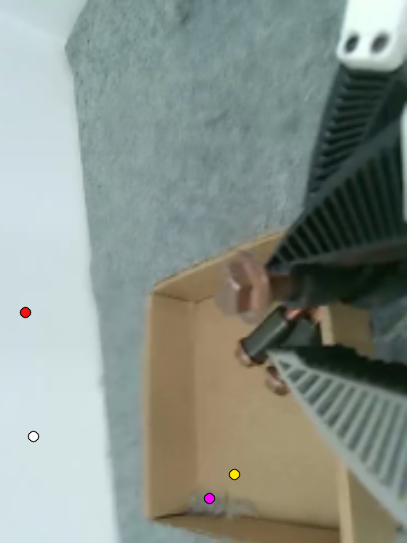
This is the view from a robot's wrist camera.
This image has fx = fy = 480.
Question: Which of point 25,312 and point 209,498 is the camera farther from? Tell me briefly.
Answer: Of point 25,312 and point 209,498, the one with the larger depth is point 25,312.

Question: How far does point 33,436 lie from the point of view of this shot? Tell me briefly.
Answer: The distance between the lens and point 33,436 is 46.4 cm.

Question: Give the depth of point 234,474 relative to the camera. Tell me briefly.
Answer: The camera is separated from point 234,474 by 32.4 cm.

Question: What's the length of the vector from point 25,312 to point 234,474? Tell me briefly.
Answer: The estimated distance from point 234,474 to point 25,312 is 31.2 cm.

